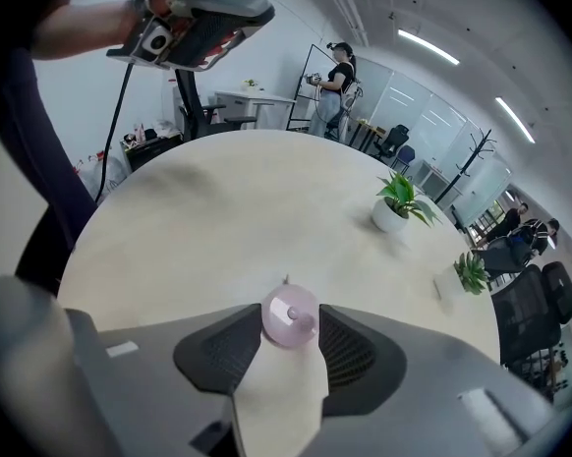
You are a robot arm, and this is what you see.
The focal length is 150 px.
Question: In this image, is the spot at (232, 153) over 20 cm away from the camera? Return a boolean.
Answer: True

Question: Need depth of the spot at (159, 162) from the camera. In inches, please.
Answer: 8.5

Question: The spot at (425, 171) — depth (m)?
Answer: 2.738

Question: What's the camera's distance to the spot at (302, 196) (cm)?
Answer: 23.4

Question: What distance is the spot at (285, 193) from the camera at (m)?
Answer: 0.228

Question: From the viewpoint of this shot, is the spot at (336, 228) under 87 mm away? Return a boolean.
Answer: False

